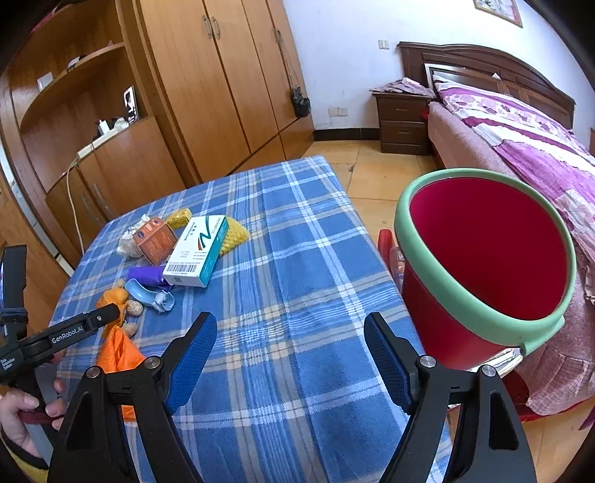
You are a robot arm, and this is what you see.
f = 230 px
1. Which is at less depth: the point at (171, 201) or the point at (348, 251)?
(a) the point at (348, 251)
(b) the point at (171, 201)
a
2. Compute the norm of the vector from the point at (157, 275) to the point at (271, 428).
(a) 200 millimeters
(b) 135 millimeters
a
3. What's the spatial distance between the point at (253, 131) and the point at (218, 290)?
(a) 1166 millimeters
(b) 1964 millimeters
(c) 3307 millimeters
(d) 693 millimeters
a
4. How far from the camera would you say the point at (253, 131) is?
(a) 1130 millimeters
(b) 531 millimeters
a
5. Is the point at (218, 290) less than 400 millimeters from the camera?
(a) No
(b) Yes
b
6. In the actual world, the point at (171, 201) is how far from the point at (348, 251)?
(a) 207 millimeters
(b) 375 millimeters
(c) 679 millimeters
b
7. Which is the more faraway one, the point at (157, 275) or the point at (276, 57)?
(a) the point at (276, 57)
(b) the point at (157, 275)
a
